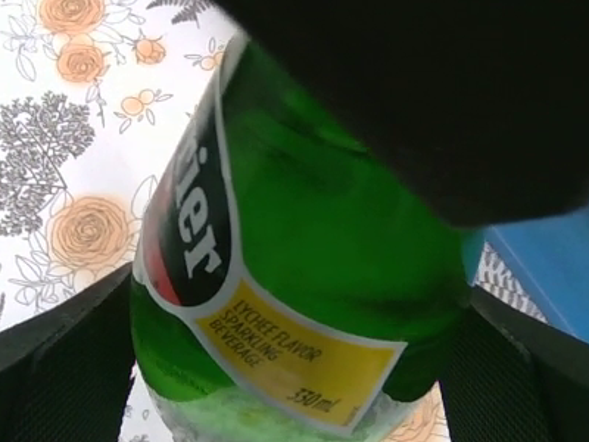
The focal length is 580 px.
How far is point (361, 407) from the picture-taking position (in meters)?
0.096

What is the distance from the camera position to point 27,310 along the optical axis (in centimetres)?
27.6

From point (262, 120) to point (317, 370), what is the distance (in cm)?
3.9

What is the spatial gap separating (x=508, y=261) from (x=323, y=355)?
0.247 m

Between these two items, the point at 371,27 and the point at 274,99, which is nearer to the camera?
the point at 371,27

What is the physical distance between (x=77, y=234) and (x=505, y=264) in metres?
0.224

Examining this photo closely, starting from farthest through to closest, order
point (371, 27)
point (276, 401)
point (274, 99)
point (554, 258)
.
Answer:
1. point (554, 258)
2. point (276, 401)
3. point (274, 99)
4. point (371, 27)

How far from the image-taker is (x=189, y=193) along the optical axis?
86 mm

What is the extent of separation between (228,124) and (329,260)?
0.075 ft

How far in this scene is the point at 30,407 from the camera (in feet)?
0.275

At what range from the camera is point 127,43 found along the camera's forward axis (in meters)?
0.338

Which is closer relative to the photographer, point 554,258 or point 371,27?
point 371,27

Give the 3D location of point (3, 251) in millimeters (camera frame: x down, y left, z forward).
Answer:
(15, 144, 285)

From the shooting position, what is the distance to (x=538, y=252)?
0.304m

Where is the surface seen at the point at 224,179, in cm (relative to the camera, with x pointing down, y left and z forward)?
(-0.6, 1.0, 8.0)

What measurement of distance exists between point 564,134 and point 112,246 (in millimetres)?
274

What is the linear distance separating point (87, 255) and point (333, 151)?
0.803 ft

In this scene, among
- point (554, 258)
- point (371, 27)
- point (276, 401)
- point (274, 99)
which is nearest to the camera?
point (371, 27)

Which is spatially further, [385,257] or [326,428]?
[326,428]

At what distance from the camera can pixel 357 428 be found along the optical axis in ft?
0.331

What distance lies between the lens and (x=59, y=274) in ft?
0.930

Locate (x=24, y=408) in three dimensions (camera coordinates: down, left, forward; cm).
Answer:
(2.7, 3.8, 8.2)

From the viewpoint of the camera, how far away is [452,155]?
4.2 centimetres
